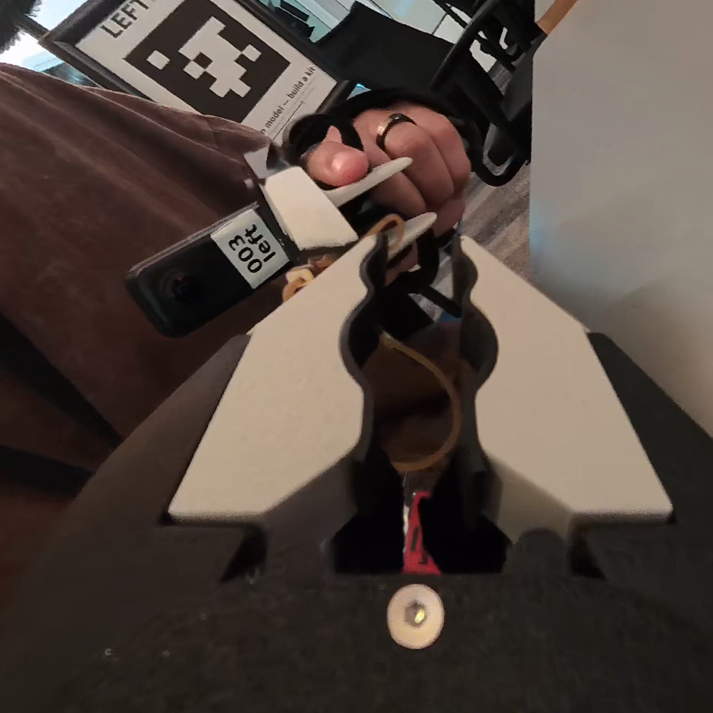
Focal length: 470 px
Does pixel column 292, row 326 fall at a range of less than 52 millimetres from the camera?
Nope
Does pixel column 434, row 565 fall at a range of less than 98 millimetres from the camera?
Nope
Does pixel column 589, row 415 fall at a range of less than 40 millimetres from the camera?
Nope
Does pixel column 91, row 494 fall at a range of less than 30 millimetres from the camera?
Nope
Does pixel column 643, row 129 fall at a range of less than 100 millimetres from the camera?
Nope
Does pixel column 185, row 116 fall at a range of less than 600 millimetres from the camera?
Yep
